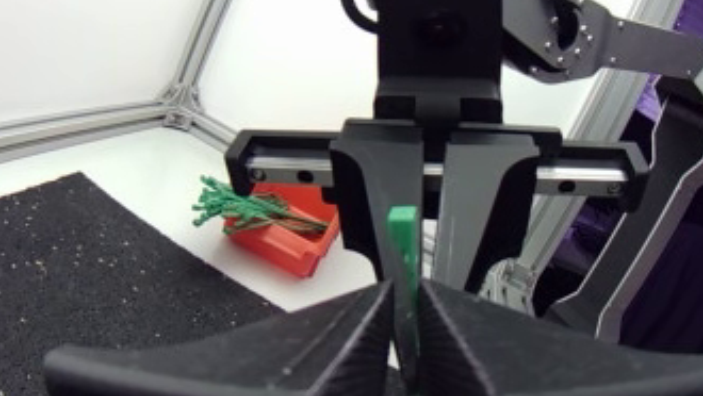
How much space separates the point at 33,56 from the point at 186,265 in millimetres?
356

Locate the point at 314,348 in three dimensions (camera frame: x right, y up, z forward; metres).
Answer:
(-0.005, -0.019, 0.059)

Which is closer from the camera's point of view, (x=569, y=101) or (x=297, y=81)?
(x=569, y=101)

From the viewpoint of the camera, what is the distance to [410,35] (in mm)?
163

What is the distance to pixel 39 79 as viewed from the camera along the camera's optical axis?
0.565m

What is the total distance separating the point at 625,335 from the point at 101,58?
3.908 feet

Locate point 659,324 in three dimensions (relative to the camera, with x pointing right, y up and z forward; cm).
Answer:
(70.0, -31.1, 92.9)

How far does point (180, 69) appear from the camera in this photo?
884mm

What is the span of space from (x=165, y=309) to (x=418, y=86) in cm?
37.4

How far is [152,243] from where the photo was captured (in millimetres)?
527

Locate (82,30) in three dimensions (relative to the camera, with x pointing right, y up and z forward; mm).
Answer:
(-400, 232, 597)

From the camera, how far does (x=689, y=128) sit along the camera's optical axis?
0.413m

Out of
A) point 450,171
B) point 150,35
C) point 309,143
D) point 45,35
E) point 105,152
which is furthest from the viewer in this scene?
point 150,35

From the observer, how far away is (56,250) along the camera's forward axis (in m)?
0.429

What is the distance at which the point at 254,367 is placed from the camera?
1.94 inches

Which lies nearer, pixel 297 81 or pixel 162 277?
pixel 162 277

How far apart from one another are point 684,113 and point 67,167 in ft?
2.525

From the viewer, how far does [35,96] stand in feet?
1.880

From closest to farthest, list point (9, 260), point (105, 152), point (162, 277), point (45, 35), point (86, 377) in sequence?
1. point (86, 377)
2. point (9, 260)
3. point (162, 277)
4. point (45, 35)
5. point (105, 152)

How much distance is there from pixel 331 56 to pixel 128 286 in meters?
0.558

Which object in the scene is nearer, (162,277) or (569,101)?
(162,277)

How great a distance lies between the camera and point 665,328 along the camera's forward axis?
3.047ft

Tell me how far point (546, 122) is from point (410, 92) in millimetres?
693
